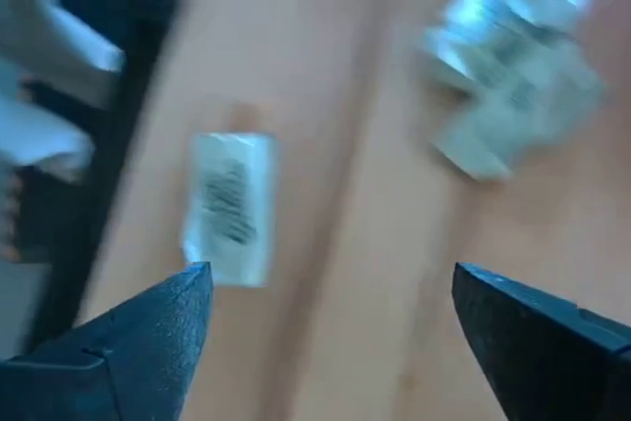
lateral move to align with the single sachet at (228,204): Left 4cm
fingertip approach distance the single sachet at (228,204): 5cm
